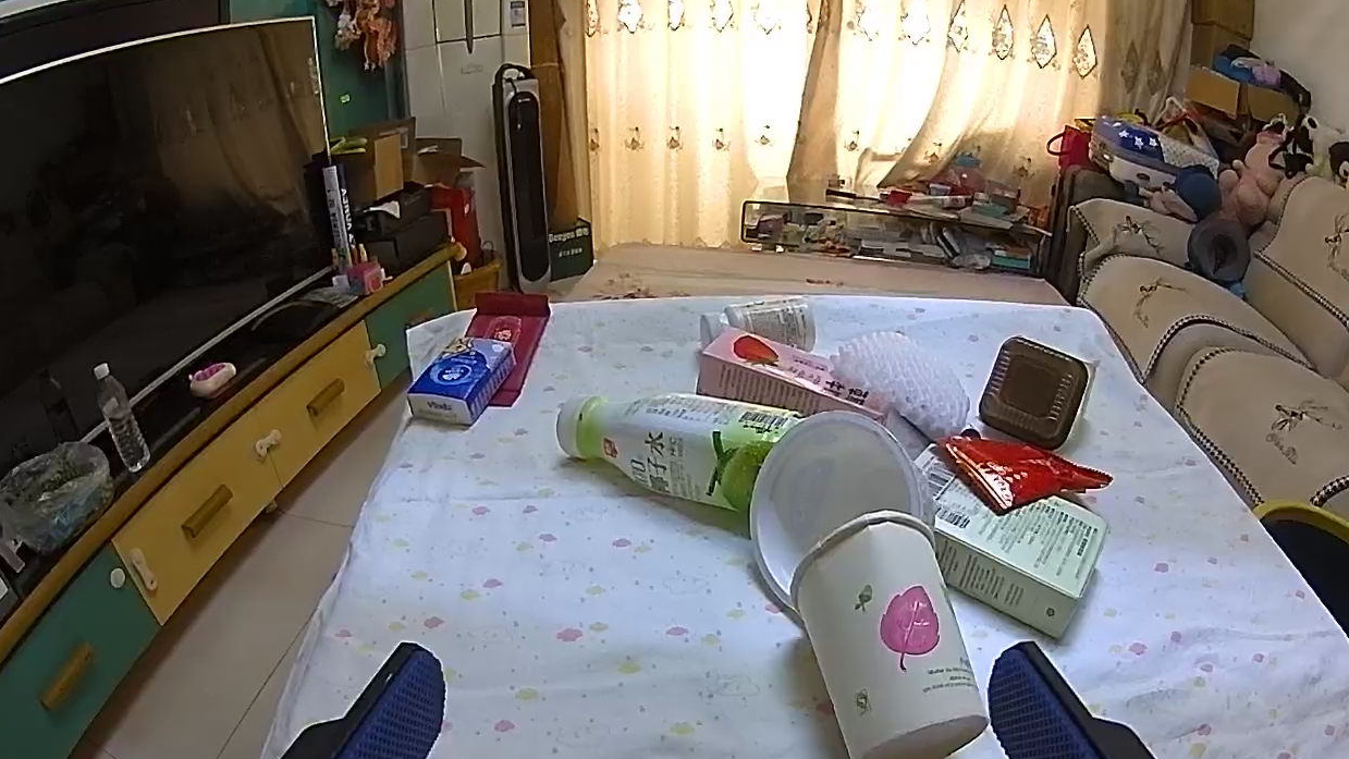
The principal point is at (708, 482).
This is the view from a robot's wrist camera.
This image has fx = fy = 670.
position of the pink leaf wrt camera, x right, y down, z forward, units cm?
(7.3, 5.4, 23.0)
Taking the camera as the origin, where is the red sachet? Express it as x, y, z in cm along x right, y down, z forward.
(17.1, 0.1, 34.6)
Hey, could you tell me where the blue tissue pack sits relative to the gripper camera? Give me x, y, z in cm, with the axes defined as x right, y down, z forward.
(-17.6, -6.5, 45.6)
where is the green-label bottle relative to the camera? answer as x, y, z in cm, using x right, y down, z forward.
(-1.3, -1.3, 35.9)
